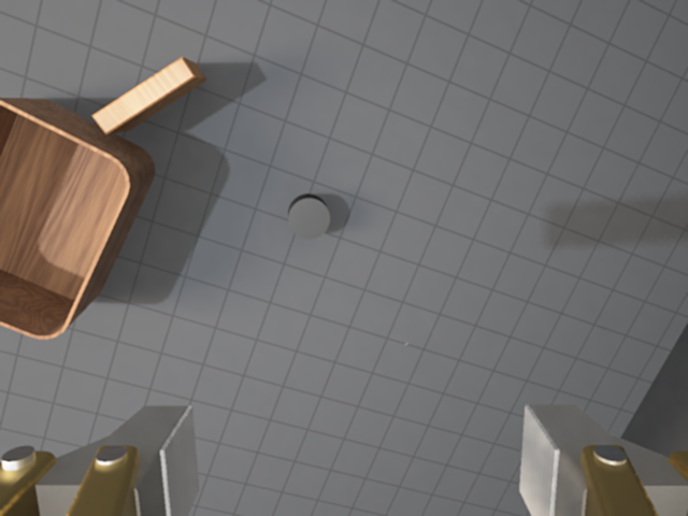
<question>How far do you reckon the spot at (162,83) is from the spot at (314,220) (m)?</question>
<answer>0.11</answer>
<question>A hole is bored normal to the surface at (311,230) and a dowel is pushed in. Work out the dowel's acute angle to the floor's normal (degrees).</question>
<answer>0</answer>
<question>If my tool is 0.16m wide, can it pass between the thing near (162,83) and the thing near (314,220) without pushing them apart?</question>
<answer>No.</answer>
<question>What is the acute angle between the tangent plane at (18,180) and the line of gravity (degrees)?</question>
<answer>90</answer>
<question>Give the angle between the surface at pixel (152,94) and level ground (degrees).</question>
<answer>1</answer>
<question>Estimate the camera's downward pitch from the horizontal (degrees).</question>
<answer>72</answer>
